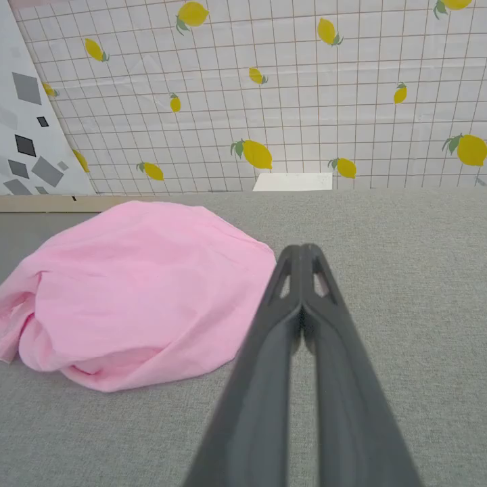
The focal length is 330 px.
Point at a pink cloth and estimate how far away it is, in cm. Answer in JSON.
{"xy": [122, 308], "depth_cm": 25.1}
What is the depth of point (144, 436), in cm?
21.9
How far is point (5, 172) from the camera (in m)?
1.11
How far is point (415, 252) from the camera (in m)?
0.33
